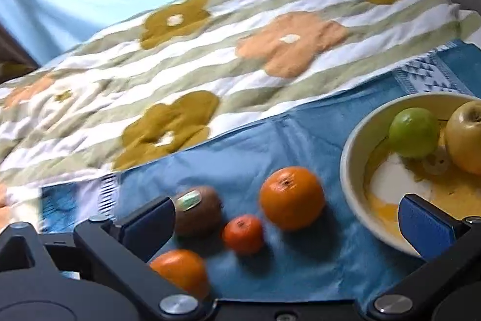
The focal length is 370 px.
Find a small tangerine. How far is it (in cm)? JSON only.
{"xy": [243, 234], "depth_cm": 32.3}
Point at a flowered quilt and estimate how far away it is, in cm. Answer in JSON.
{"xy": [205, 51], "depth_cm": 100.4}
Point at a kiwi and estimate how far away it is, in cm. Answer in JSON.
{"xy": [197, 210], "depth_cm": 34.8}
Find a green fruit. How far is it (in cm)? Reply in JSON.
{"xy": [412, 132], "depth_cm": 34.5}
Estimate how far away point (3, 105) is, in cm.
101.8
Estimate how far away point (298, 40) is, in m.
0.948
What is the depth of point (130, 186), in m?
0.432
